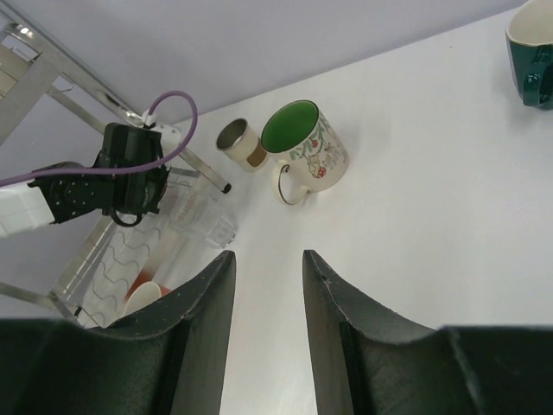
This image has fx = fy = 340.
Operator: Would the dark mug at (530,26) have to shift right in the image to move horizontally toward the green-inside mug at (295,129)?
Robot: No
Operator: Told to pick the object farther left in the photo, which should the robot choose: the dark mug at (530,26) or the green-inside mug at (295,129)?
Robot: The green-inside mug
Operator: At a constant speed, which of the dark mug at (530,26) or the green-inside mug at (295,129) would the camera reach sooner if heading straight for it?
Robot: The dark mug
